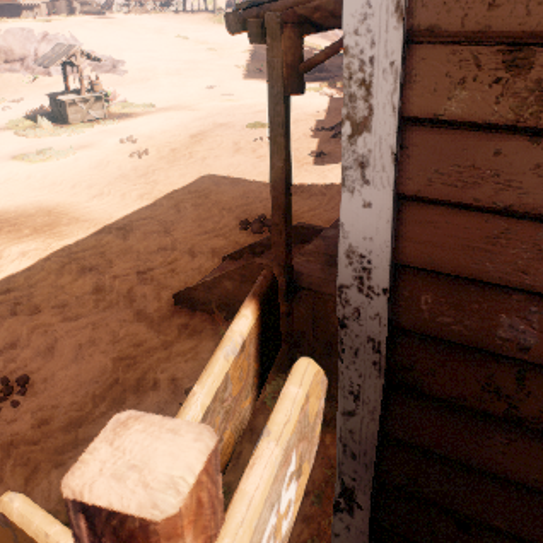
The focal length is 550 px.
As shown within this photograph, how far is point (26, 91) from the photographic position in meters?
22.5

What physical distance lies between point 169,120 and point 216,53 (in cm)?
1224

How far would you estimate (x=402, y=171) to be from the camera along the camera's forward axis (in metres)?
1.45

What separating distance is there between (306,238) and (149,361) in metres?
2.51

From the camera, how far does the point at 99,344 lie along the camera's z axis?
21.9ft

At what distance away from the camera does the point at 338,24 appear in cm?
581

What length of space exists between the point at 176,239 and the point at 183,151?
5156 mm

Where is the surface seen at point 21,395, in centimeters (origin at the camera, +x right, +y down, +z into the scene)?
(-258, 124, 590)

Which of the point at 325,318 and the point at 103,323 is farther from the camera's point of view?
the point at 103,323

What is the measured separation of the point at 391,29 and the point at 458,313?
2.63 feet

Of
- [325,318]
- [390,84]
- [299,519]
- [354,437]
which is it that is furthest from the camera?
[325,318]

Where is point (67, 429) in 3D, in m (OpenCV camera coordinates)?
(-1.95, 1.47, 5.51)

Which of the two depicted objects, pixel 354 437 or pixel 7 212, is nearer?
pixel 354 437

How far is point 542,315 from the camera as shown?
1.46 meters

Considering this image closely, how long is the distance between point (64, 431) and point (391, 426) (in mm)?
4443

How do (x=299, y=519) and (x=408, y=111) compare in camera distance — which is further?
(x=299, y=519)

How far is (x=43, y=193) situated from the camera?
11.2 meters

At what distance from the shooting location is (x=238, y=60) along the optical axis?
1033 inches

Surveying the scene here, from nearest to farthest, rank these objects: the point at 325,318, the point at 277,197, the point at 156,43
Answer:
the point at 277,197 → the point at 325,318 → the point at 156,43

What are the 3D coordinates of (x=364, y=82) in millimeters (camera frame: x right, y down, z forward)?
(243, -495, 1367)

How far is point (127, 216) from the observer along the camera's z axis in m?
10.0

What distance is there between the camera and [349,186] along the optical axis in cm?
153

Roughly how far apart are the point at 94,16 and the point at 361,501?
120 feet
